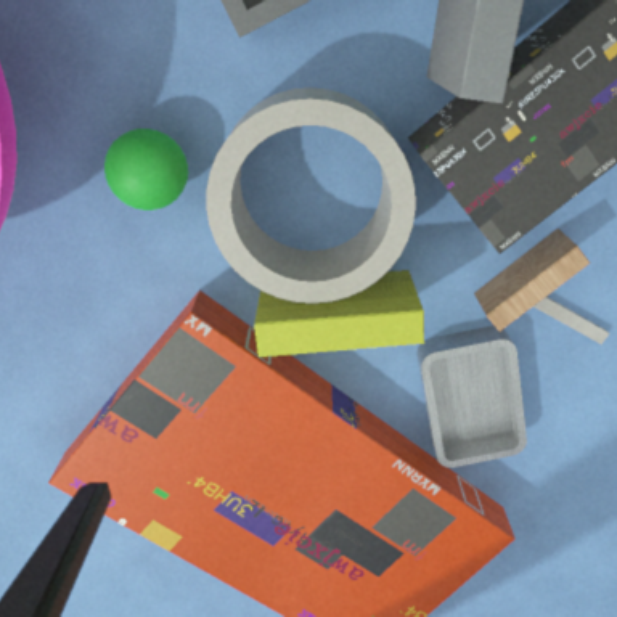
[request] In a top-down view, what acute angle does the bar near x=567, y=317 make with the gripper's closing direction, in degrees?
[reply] 30 deg.
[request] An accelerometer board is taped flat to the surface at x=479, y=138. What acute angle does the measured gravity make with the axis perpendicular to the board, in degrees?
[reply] 0 deg.
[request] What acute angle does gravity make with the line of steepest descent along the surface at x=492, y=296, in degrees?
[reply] 0 deg.
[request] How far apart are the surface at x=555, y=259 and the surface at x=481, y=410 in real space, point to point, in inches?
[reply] 4.5 inches.
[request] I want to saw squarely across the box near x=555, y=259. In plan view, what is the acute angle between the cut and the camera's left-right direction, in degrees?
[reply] 47 deg.
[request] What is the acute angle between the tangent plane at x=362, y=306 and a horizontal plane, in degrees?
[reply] 90 deg.
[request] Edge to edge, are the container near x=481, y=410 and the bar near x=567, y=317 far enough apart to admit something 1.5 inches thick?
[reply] Nope.
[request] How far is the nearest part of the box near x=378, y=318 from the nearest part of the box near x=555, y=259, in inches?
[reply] 1.5 inches.
